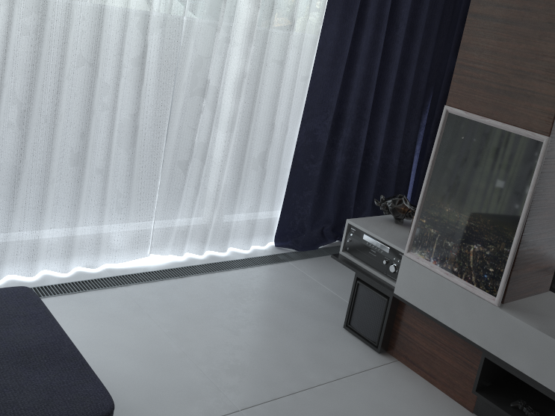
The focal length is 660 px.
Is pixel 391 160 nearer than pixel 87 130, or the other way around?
pixel 87 130

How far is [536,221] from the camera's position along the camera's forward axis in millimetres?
2642

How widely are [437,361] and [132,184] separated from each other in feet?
5.54

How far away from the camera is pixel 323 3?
3712 millimetres

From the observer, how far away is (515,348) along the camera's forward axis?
8.56ft

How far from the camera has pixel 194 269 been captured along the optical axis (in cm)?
367

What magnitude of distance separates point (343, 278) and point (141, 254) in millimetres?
1172

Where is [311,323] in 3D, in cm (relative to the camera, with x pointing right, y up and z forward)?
(17, -57, 334)

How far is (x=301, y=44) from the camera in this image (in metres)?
3.74

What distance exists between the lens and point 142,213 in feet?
11.5

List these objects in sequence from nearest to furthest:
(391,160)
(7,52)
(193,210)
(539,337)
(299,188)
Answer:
1. (539,337)
2. (7,52)
3. (193,210)
4. (299,188)
5. (391,160)

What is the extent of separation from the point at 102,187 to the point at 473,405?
1.97 meters

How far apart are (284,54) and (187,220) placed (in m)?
1.07

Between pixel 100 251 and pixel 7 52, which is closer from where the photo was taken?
pixel 7 52

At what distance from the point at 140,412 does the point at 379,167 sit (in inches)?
104

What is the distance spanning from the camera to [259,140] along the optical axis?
3829 mm

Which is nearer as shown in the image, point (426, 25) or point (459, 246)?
point (459, 246)

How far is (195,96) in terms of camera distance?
3.43 meters

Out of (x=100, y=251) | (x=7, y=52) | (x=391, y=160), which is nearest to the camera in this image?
(x=7, y=52)

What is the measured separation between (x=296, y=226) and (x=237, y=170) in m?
0.66

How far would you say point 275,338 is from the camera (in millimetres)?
3138

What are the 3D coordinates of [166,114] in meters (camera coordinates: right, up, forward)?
(-0.57, 0.48, 3.38)

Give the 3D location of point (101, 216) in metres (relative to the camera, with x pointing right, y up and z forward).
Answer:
(-0.88, -0.04, 3.35)
